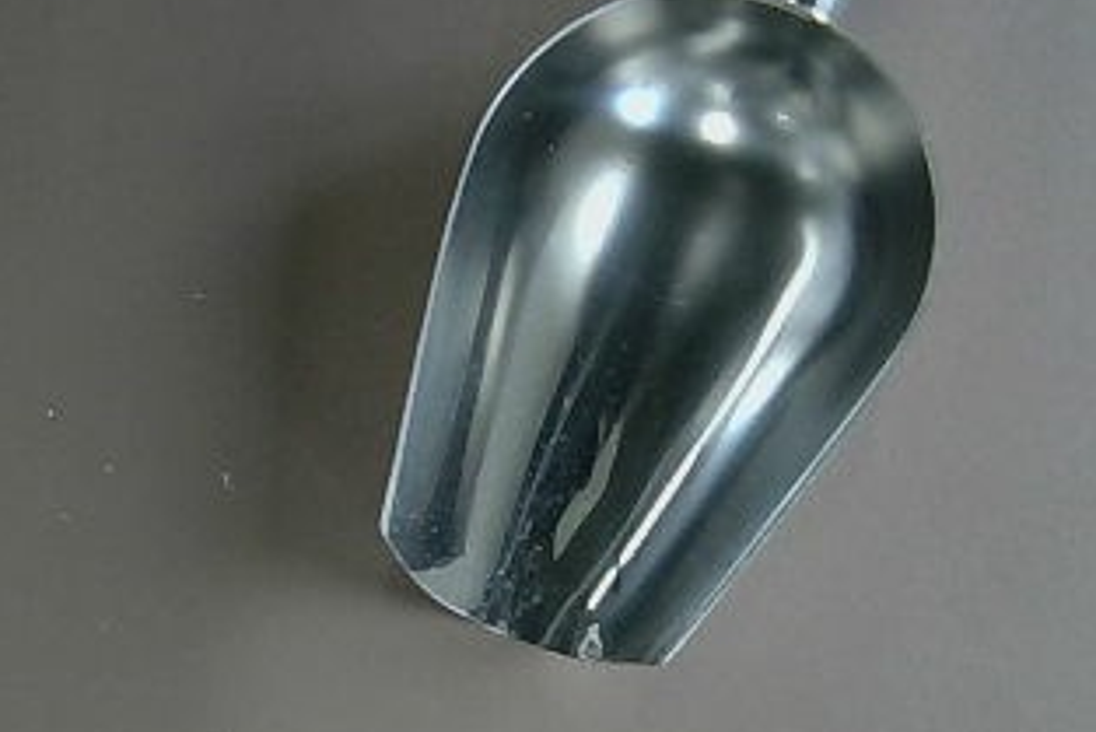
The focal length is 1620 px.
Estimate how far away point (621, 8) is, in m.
0.326
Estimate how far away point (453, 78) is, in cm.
36.9
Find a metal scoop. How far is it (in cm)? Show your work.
Location: (684, 257)
Edge pixels: (517, 76), (928, 179)
Apparent size = √((928 - 517)² + (179 - 76)²) = 424 px
Actual size ≈ 8.5 cm
Depth = focal length × actual size / apparent size = 1620 × 8.5 / 424 = 32.5 cm
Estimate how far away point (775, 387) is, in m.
0.344
